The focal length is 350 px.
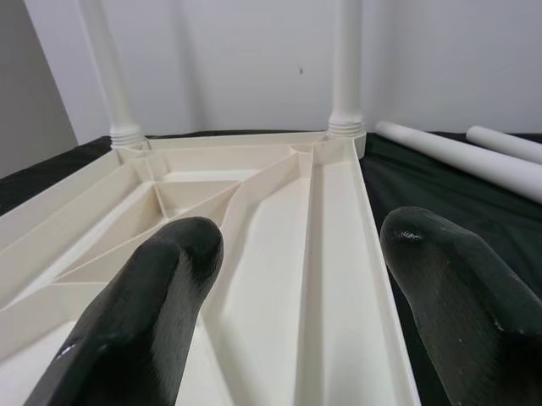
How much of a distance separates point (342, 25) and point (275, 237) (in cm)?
27.6

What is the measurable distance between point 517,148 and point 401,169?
13.6cm

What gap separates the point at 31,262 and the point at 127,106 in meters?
0.275

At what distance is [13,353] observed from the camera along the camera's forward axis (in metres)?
0.214

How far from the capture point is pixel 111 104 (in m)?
0.477

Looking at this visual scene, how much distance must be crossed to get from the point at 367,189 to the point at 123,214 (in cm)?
25.0

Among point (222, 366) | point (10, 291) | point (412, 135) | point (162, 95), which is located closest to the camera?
point (222, 366)

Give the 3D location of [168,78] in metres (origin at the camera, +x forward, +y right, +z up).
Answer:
(0.622, -0.196, 0.225)

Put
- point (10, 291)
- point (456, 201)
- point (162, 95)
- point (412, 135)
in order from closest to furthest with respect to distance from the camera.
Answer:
point (10, 291)
point (456, 201)
point (412, 135)
point (162, 95)

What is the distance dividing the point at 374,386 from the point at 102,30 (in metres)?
0.493

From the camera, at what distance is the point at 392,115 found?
541 millimetres

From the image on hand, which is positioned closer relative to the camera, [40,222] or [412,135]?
[40,222]

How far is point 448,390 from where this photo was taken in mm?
72

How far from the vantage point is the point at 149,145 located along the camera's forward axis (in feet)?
1.697

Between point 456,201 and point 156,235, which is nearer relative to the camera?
point 156,235

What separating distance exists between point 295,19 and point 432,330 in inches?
21.38

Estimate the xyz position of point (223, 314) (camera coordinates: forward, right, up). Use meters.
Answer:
(0.216, -0.033, -0.071)

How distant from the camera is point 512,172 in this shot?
337mm

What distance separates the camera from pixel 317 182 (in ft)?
1.282

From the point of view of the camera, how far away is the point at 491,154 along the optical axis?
36.7cm

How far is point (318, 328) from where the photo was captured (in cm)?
19.4

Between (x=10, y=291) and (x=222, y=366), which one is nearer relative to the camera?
(x=222, y=366)

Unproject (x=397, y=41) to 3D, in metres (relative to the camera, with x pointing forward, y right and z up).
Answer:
(0.495, 0.177, 0.233)
